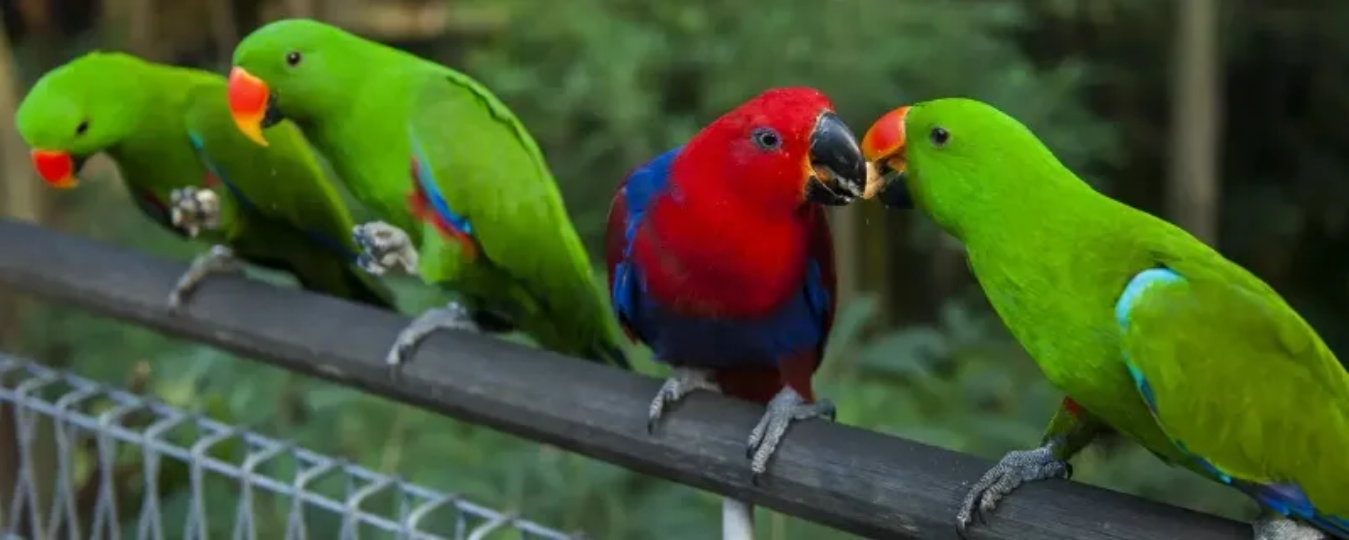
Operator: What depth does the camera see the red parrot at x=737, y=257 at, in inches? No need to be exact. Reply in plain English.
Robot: The red parrot at x=737, y=257 has a depth from the camera of 44 inches.
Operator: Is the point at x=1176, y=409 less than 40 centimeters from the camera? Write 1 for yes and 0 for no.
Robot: 0
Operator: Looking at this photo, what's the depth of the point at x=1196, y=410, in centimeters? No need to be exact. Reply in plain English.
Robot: The point at x=1196, y=410 is at a depth of 96 centimeters.
